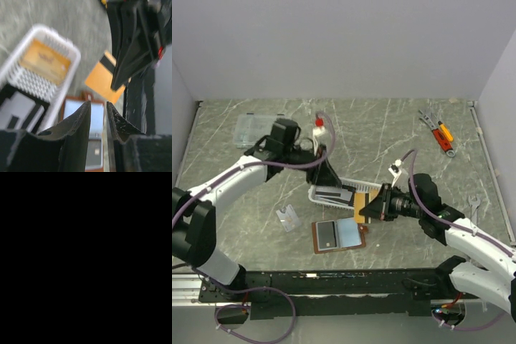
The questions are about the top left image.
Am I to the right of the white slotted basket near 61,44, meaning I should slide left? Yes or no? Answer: yes
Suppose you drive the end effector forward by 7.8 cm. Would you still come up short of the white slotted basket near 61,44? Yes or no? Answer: yes
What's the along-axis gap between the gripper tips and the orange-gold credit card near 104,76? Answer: ~7 cm
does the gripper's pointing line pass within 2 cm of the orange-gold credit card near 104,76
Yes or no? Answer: no
